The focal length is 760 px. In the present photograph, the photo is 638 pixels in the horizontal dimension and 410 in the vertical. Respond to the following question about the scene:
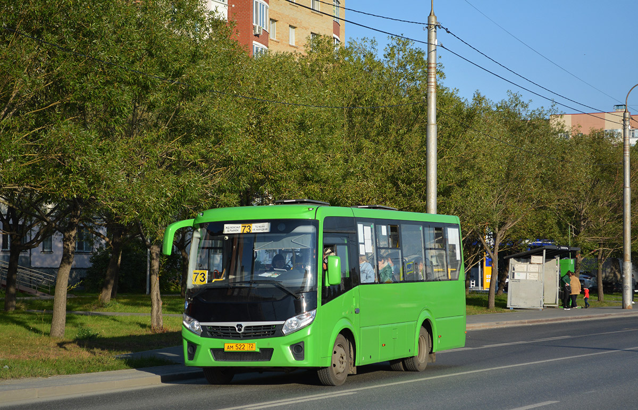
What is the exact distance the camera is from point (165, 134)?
1830 centimetres

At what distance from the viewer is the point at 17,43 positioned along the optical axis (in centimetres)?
1375

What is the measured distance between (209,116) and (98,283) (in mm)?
29868

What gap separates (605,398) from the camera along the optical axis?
1028 centimetres

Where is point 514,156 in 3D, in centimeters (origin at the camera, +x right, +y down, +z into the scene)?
(907, -225, 3528)

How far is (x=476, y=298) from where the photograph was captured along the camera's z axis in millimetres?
45125

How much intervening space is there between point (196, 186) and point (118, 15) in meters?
4.36

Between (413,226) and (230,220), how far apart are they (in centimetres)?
394

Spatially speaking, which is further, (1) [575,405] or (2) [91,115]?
(2) [91,115]

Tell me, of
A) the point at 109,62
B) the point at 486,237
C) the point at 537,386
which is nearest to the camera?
the point at 537,386

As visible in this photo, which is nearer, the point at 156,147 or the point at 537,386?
the point at 537,386

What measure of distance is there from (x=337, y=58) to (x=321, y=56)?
665mm

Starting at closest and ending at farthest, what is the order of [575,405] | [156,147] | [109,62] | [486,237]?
1. [575,405]
2. [109,62]
3. [156,147]
4. [486,237]

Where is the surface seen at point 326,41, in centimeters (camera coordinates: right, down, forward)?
(33, -695, 3228)

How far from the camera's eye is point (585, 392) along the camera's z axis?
1084cm

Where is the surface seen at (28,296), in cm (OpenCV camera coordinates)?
(-1493, 473, 3906)

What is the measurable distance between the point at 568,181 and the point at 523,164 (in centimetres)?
421

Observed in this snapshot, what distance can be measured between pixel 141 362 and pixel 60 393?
9.34ft

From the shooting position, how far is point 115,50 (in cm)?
1478

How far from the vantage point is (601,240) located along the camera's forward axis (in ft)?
145

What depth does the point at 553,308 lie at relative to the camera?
122ft

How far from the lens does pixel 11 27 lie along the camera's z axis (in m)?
13.8
